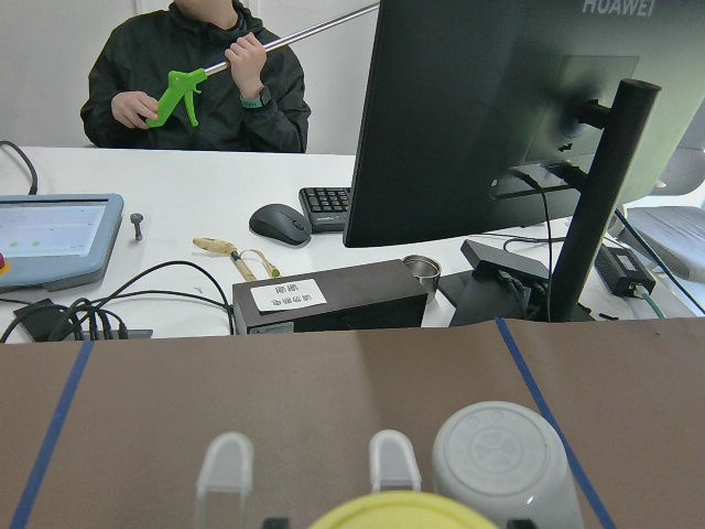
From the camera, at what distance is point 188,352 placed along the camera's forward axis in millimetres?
463

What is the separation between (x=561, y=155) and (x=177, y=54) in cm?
100.0

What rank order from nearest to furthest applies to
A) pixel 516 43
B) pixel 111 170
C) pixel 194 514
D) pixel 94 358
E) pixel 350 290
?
1. pixel 194 514
2. pixel 94 358
3. pixel 516 43
4. pixel 350 290
5. pixel 111 170

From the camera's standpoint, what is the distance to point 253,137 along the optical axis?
4.034 feet

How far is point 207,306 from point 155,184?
371 millimetres

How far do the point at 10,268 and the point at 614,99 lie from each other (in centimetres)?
76.5

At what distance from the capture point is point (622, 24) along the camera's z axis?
0.53 meters

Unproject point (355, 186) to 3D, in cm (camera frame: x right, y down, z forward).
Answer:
(0.1, -7.9, 52.7)

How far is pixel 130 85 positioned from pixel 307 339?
1.04m

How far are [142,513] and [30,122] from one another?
7.592 feet

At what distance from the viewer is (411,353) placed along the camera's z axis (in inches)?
19.31

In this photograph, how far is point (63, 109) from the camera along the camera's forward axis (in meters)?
2.14

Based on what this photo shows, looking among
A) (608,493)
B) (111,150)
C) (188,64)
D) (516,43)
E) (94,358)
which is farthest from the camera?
(188,64)

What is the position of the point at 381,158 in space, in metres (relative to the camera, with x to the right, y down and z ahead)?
(0.028, -0.105, 0.512)

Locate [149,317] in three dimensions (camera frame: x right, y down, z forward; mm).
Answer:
(-260, 70, 647)

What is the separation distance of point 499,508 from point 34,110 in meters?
2.49

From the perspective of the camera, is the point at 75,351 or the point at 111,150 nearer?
the point at 75,351

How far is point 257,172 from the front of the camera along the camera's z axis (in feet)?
3.35

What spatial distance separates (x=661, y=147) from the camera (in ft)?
2.32

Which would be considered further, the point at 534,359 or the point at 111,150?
the point at 111,150

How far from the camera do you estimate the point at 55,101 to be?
2119 millimetres

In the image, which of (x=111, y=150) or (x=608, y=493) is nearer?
(x=608, y=493)

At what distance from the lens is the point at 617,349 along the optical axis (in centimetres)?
52.2
